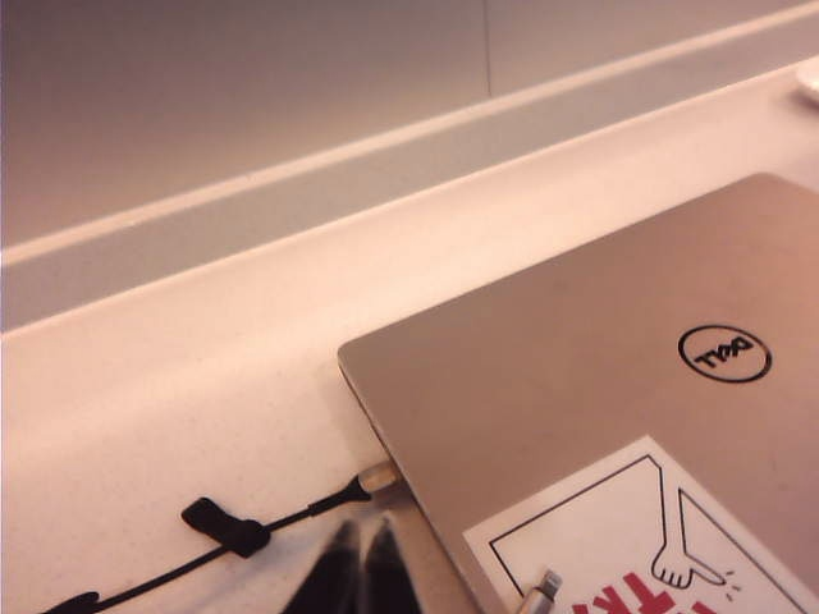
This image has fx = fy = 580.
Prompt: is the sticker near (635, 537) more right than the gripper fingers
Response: yep

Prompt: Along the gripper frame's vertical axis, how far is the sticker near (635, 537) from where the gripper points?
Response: down by 3.9 inches

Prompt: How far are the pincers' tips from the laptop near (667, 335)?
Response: approximately 9.4 inches

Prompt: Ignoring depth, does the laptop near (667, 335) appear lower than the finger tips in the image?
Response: nope

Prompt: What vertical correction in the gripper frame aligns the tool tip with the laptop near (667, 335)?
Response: down by 2.9 inches

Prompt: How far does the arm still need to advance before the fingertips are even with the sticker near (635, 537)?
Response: approximately 3.3 inches

